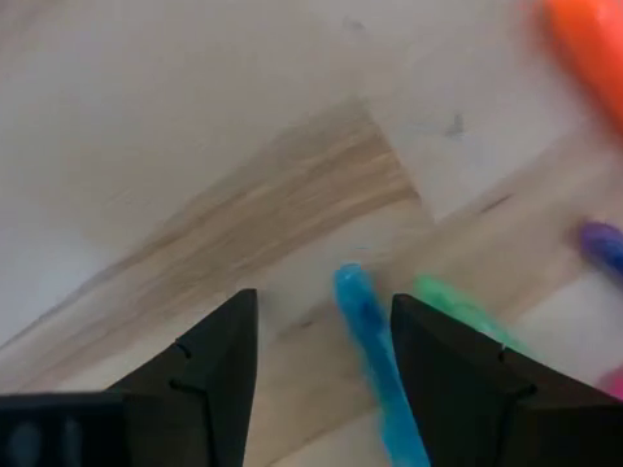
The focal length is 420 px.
**Tell me which way, left or right, the TCP should go for the orange marker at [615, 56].**
right

**At what distance from the camera does the orange marker appear? Give it in metres. Digits only.**
0.095

**To point directly at the orange marker, which way does the arm need to shift in the wrist camera view, upward or downward?**
up

